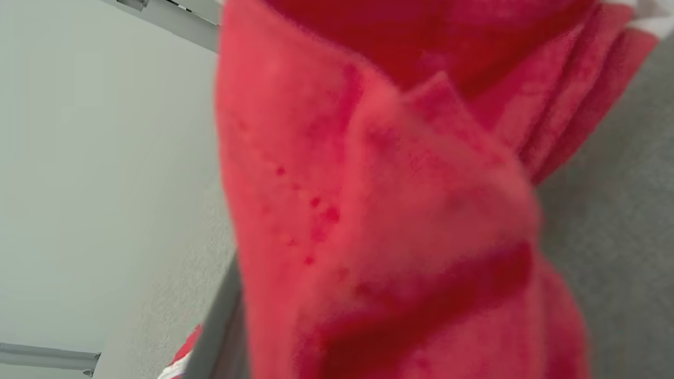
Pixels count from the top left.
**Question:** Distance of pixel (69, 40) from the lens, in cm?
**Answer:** About 57.1cm

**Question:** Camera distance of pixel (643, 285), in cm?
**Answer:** About 13.1cm

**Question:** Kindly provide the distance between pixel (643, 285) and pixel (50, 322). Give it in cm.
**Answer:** About 125.3cm

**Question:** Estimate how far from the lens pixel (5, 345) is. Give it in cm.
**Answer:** About 105.4cm

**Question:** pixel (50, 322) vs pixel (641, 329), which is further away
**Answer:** Pixel (50, 322)

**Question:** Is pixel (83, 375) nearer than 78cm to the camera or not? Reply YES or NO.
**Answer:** NO

